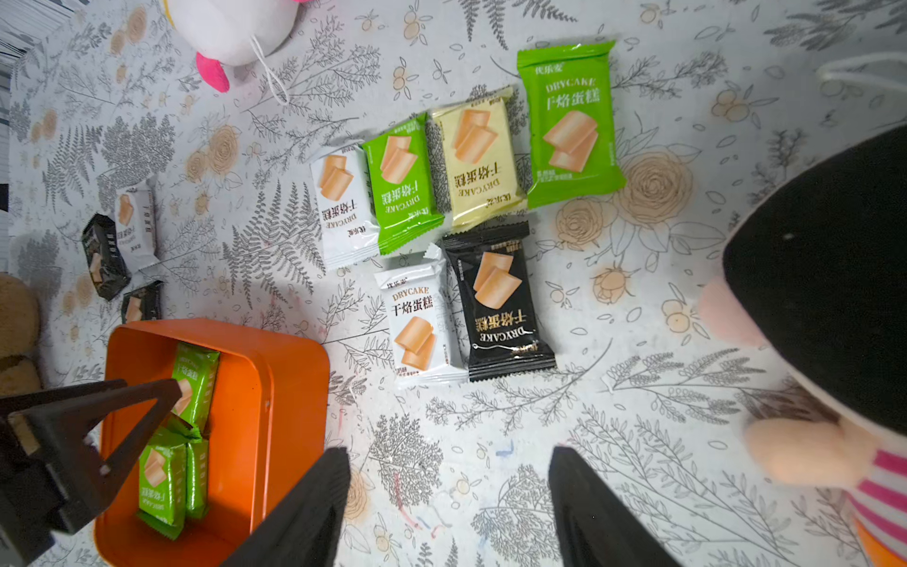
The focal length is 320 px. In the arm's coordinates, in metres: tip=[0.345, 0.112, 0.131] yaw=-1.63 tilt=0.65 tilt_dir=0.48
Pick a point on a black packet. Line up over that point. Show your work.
Black packet: pixel (508, 349)
Where the gripper would land: (515, 384)
Error right in the picture ≈ -0.001 m
Error up in the picture ≈ 0.022 m
Picture right, in the arm's axes = (cos(yaw), sin(yaw)) = (cos(-1.63), sin(-1.63)) = (-0.059, -0.998)
Picture up, in the arm's axes = (-sin(yaw), cos(yaw)) = (0.998, -0.059)
Move = error right × picture right + error up × picture up = -0.001 × (-0.059, -0.998) + 0.022 × (0.998, -0.059) = (0.022, 0.000) m
Target = tip + move = (0.345, 0.112) + (0.022, 0.000) = (0.367, 0.112) m
Distance to move = √(0.022² + 0.000²) = 0.022 m
Already lined up (within 0.02 m)? 0.022 ≥ 0.02, so no
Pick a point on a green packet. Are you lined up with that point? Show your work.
Green packet: pixel (565, 73)
Where the gripper would land: (515, 384)
Error right in the picture ≈ 0.033 m
Error up in the picture ≈ 0.169 m
Picture right, in the arm's axes = (cos(yaw), sin(yaw)) = (cos(-1.63), sin(-1.63)) = (-0.059, -0.998)
Picture up, in the arm's axes = (-sin(yaw), cos(yaw)) = (0.998, -0.059)
Move = error right × picture right + error up × picture up = 0.033 × (-0.059, -0.998) + 0.169 × (0.998, -0.059) = (0.167, -0.043) m
Target = tip + move = (0.345, 0.112) + (0.167, -0.043) = (0.512, 0.069) m
Distance to move = √(0.167² + (-0.043)²) = 0.172 m
Lined up (within 0.02 m)? 0.172 ≥ 0.02, so no
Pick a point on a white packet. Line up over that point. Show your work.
White packet: pixel (411, 286)
Where the gripper would land: (515, 384)
Error right in the picture ≈ -0.067 m
Error up in the picture ≈ 0.058 m
Picture right, in the arm's axes = (cos(yaw), sin(yaw)) = (cos(-1.63), sin(-1.63)) = (-0.059, -0.998)
Picture up, in the arm's axes = (-sin(yaw), cos(yaw)) = (0.998, -0.059)
Move = error right × picture right + error up × picture up = -0.067 × (-0.059, -0.998) + 0.058 × (0.998, -0.059) = (0.062, 0.063) m
Target = tip + move = (0.345, 0.112) + (0.062, 0.063) = (0.407, 0.175) m
Distance to move = √(0.062² + 0.063²) = 0.088 m
Already lined up (within 0.02 m)? 0.088 ≥ 0.02, so no
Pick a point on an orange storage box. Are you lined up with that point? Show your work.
Orange storage box: pixel (269, 404)
Where the gripper would land: (515, 384)
Error right in the picture ≈ -0.149 m
Error up in the picture ≈ -0.015 m
Picture right, in the arm's axes = (cos(yaw), sin(yaw)) = (cos(-1.63), sin(-1.63)) = (-0.059, -0.998)
Picture up, in the arm's axes = (-sin(yaw), cos(yaw)) = (0.998, -0.059)
Move = error right × picture right + error up × picture up = -0.149 × (-0.059, -0.998) + (-0.015) × (0.998, -0.059) = (-0.006, 0.150) m
Target = tip + move = (0.345, 0.112) + (-0.006, 0.150) = (0.339, 0.262) m
Distance to move = √((-0.006)² + 0.150²) = 0.150 m
Lined up (within 0.02 m)? 0.150 ≥ 0.02, so no
